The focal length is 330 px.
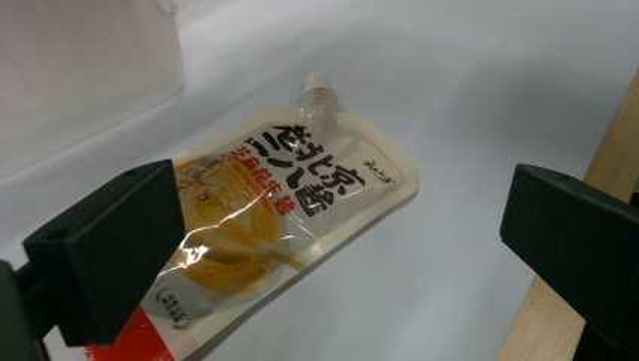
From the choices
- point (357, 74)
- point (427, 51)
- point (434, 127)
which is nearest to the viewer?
point (434, 127)

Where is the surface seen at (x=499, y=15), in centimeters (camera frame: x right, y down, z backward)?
(16.4, -15.0, -29.5)

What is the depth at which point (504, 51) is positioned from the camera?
262 mm

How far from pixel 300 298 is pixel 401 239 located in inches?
2.22

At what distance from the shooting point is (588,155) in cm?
20.1

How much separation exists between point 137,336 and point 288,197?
3.07 inches

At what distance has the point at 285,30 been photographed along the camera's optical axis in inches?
10.19

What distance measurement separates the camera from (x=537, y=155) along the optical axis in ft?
0.651

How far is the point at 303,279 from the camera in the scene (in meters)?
0.146

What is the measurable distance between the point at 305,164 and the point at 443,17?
0.702 feet

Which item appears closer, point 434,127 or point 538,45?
point 434,127

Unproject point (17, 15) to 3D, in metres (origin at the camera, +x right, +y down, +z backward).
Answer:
(-0.115, -0.063, -0.124)

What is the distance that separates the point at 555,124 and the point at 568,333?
13.8cm

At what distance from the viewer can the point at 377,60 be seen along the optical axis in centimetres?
24.3

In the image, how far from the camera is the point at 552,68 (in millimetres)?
253

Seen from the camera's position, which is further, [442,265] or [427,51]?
[427,51]

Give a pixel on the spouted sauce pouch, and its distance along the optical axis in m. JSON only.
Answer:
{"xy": [302, 196], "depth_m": 0.151}

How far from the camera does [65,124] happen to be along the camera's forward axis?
0.551 feet
